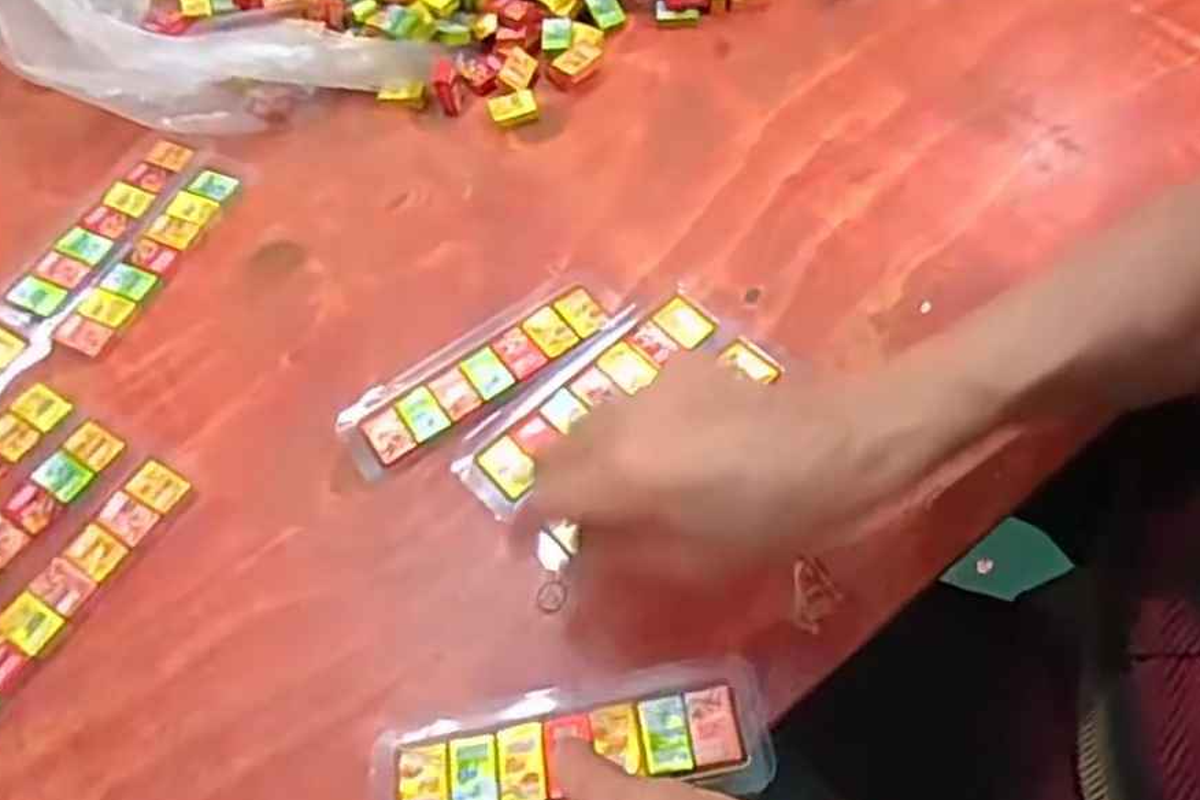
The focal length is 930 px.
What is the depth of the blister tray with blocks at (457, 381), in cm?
42.6
